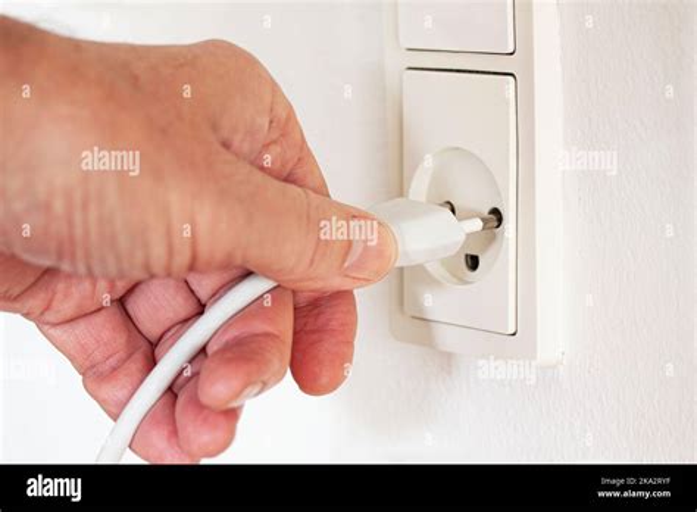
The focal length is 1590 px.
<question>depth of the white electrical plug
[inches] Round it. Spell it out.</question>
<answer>Seventeen inches</answer>
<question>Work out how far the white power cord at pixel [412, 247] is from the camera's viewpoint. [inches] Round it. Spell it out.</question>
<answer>Seventeen inches</answer>
